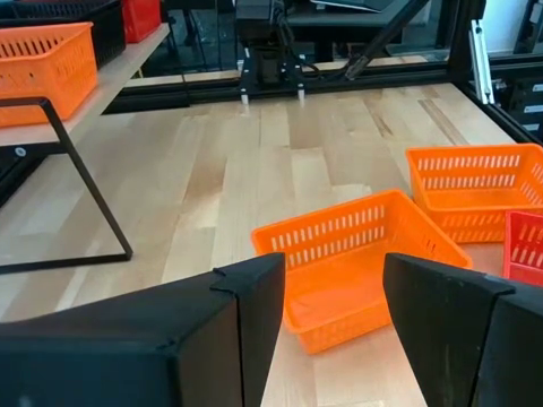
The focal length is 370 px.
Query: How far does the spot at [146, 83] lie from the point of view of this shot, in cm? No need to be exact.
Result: 81 cm.
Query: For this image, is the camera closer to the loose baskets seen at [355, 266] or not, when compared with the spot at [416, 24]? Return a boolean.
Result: True
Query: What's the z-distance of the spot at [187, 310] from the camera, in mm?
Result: 54 mm.
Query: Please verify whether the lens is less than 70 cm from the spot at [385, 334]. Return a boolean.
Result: True
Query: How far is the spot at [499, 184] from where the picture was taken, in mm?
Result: 429 mm.
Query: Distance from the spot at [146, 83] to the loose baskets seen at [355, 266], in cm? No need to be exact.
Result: 65 cm.
